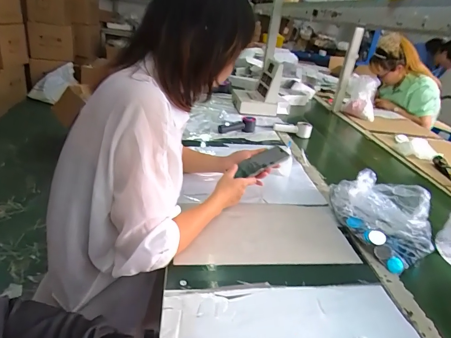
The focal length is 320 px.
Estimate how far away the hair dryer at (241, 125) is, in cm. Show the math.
Endpoints: (218, 126), (255, 125)
Actual span ≈ 15.0 cm
Span in the image = √((255 - 218)² + (126 - 125)²) = 37 px
Depth = focal length × actual span / span in the image = 320 × 15.0 / 37 = 129.7 cm
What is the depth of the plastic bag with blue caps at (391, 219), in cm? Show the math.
Endpoints: (330, 186), (433, 251)
Actual span ≈ 28.3 cm
Span in the image = √((433 - 330)² + (251 - 186)²) = 122 px
Depth = focal length × actual span / span in the image = 320 × 28.3 / 122 = 74.2 cm
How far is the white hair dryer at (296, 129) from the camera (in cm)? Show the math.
Endpoints: (274, 124), (311, 134)
Actual span ≈ 16.0 cm
Span in the image = √((311 - 274)² + (134 - 124)²) = 38 px
Depth = focal length × actual span / span in the image = 320 × 16.0 / 38 = 134.7 cm
